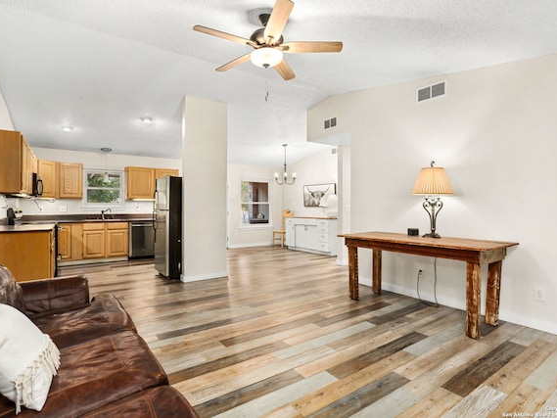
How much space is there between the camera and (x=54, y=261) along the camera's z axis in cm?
457

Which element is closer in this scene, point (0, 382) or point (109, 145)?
point (0, 382)

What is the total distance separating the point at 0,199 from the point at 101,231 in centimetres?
179

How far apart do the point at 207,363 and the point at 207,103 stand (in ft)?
12.1

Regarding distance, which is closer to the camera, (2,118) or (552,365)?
(552,365)

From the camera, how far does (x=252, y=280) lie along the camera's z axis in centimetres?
485

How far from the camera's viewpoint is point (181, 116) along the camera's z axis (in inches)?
207

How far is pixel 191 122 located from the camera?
469 centimetres

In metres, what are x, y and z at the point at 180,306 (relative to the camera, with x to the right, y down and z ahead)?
(-1.07, 1.07, 3.57)

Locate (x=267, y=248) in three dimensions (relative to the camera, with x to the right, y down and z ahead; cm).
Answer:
(-29, 104, 867)

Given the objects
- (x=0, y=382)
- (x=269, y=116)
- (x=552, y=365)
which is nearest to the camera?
(x=0, y=382)

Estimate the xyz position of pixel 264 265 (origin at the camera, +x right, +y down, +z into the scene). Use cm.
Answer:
(-26, 105, 607)

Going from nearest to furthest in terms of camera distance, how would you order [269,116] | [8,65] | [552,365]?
[552,365]
[8,65]
[269,116]

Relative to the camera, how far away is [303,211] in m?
8.83

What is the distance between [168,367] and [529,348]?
2736 millimetres

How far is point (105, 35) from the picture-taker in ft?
10.6

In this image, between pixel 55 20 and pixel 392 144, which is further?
pixel 392 144

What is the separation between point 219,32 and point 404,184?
2.74 metres

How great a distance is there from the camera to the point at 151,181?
7.14 metres

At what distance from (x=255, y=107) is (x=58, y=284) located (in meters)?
3.92

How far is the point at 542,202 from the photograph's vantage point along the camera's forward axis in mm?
2944

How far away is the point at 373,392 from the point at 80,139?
6.33 meters

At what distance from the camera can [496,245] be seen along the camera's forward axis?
2.89 m
